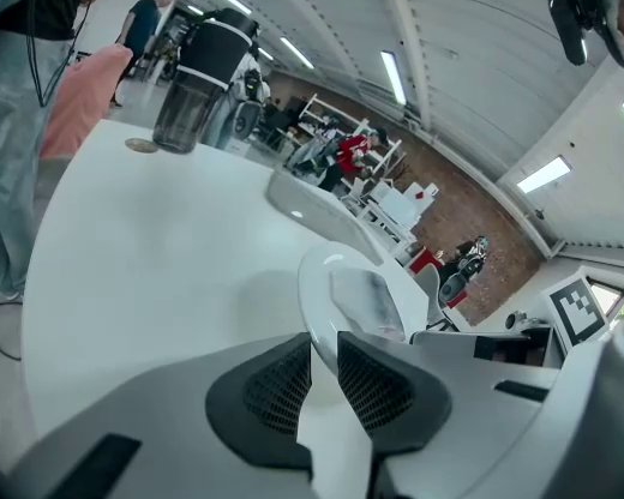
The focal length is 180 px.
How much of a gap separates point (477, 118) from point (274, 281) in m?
3.680

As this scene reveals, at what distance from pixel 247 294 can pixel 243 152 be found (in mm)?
2826

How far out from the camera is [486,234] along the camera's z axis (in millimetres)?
2804

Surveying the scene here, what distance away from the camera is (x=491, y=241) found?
108.34 inches

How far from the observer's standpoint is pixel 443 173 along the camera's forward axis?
317.9cm

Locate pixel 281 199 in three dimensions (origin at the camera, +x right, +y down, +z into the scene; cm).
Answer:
(-6.6, -10.7, 38.0)

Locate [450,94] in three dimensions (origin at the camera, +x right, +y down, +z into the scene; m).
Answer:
(2.123, -2.420, 1.807)

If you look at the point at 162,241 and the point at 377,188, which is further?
the point at 377,188

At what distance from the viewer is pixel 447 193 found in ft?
10.482

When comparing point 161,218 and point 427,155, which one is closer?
point 161,218

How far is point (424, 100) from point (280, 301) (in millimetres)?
4007

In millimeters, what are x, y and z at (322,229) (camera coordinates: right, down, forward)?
(23, -45, 406)

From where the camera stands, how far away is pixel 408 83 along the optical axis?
2.286 m

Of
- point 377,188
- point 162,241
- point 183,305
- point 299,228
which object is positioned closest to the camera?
point 183,305

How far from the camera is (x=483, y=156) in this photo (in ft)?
7.843

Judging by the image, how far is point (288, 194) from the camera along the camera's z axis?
0.435m

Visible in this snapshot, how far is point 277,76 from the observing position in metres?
5.316

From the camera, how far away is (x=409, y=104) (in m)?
2.890

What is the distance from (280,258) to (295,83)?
730.1 cm

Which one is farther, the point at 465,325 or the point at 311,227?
the point at 465,325

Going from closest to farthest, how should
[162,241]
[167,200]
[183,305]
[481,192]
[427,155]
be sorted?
[183,305]
[162,241]
[167,200]
[481,192]
[427,155]

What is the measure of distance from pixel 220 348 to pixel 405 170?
4.488 metres

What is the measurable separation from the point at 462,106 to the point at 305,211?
349.5cm
